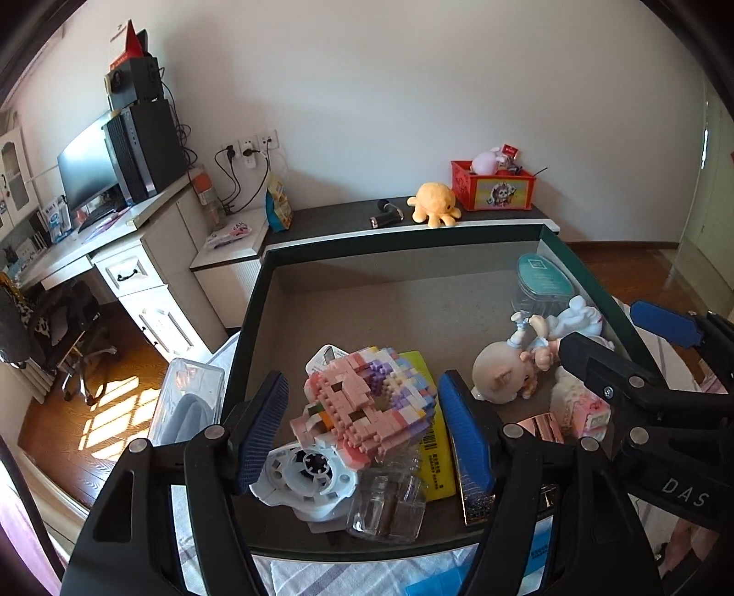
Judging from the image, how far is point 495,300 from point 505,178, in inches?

38in

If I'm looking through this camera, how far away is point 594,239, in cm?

138cm

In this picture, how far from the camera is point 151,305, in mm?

823mm

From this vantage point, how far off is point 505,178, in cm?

94cm

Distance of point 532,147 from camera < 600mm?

No

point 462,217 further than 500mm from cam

Yes

